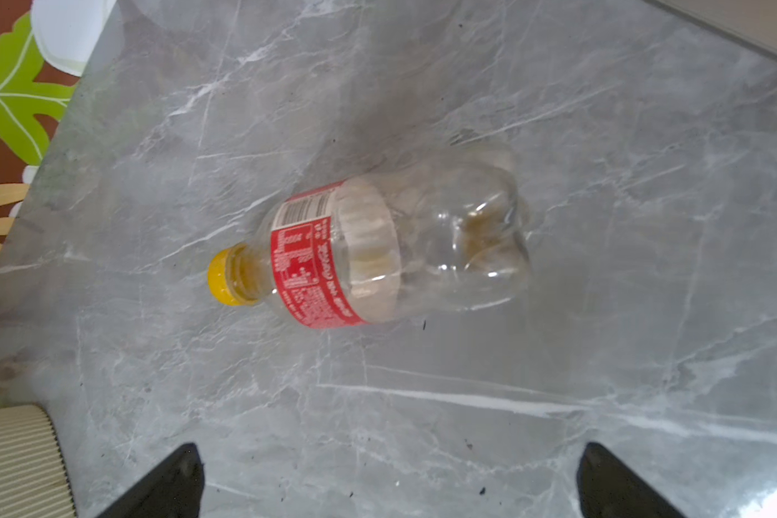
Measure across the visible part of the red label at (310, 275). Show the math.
Real size ≈ 4.3 cm
Endpoints: (294, 225), (328, 327)
Apparent size = √((328 − 294)² + (327 − 225)²) = 108 px
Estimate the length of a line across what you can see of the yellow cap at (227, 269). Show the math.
Real size ≈ 2.7 cm
Endpoints: (224, 250), (233, 305)
Apparent size = √((233 − 224)² + (305 − 250)²) = 56 px
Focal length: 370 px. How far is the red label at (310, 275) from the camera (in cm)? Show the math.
Depth = focal length × real size ÷ apparent size = 370 × 4.3 ÷ 108 = 14.7 cm
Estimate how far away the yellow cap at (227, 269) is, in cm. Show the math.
Depth = focal length × real size ÷ apparent size = 370 × 2.7 ÷ 56 = 17.8 cm
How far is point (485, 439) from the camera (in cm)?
17.0
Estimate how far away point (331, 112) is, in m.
0.23
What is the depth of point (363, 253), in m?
0.14
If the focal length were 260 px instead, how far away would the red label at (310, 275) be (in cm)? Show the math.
Depth = focal length × real size ÷ apparent size = 260 × 4.3 ÷ 108 = 10.4 cm
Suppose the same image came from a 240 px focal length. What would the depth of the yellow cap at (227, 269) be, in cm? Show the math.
Depth = focal length × real size ÷ apparent size = 240 × 2.7 ÷ 56 = 11.6 cm
